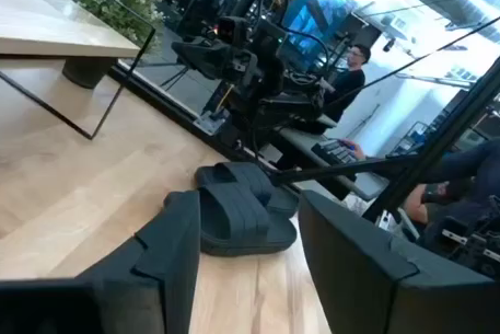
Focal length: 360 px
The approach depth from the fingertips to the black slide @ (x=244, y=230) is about 290 mm.
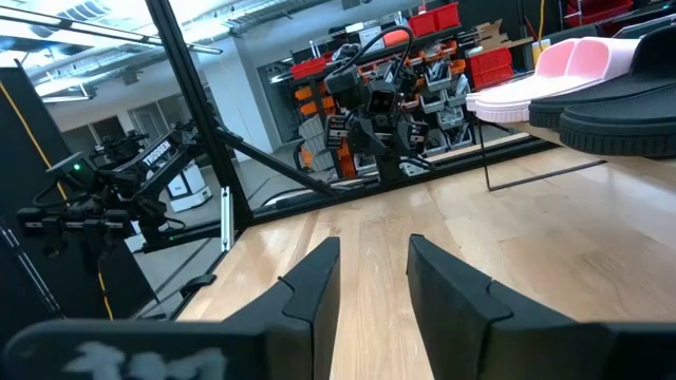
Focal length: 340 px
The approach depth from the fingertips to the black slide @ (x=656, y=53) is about 250 mm.
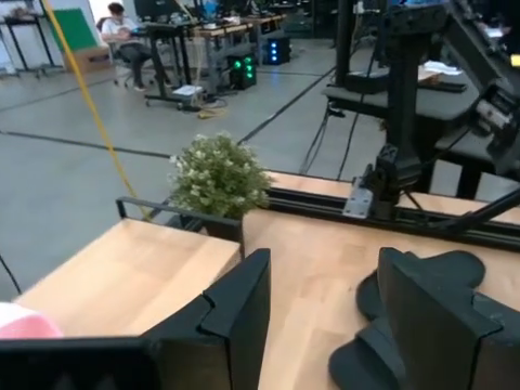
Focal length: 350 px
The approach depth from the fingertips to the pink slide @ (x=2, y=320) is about 143 mm.
